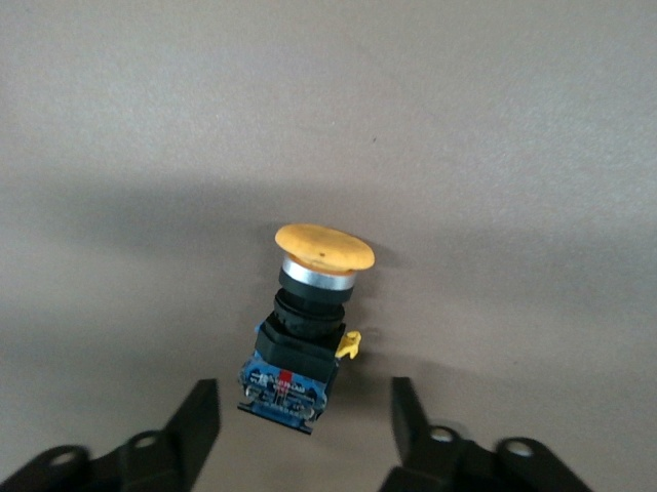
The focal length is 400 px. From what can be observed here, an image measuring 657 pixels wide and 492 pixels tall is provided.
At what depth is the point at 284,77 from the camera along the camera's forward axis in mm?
166

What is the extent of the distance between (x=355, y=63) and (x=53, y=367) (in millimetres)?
215

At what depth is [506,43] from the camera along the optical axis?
5.89 inches

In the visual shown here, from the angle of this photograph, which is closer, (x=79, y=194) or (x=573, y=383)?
(x=573, y=383)

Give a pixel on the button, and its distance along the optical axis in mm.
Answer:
(313, 308), 151 mm

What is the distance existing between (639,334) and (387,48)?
153 millimetres

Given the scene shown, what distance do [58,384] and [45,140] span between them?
0.417 feet

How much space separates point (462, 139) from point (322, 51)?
0.220 feet

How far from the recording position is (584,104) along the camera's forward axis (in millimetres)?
149

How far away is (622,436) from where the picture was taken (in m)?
0.166

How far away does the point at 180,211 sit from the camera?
0.599 feet

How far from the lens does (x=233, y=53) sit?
0.551ft

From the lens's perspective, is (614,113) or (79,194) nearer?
(614,113)

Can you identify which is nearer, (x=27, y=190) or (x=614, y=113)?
(x=614, y=113)

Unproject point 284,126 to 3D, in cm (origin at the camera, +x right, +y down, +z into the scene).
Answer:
(-2.0, -5.2, 16.9)

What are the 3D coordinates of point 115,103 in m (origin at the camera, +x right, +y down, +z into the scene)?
(-0.099, -0.066, 0.180)

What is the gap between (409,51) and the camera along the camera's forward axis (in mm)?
156

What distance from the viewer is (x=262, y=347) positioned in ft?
0.516
